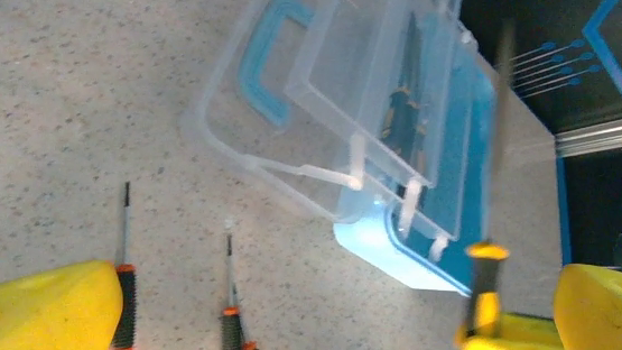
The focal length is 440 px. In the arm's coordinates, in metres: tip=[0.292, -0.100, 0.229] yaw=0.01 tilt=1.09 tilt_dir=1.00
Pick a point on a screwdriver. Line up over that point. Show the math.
Screwdriver: pixel (123, 340)
Spot straight below the gripper: (50, 288)
Gap right in the picture: about 0.042 m
Gap up in the picture: about -0.028 m
Picture right, in the arm's axes = (cos(yaw), sin(yaw)) = (cos(0.01), sin(0.01)) = (1.000, 0.010)
Picture up, in the arm's axes = (-sin(yaw), cos(yaw)) = (-0.010, 1.000)
Move = gap right * picture right + gap up * picture up = 0.042 * (1.000, 0.010) + (-0.028) * (-0.010, 1.000) = (0.042, -0.028) m
New position = tip + move = (0.292, -0.100) + (0.042, -0.028) = (0.334, -0.128) m
Distance to move = sqrt(0.042^2 + (-0.028)^2) = 0.050 m
Lined up before the move (within 0.02 m)? 0.050 >= 0.02, so no
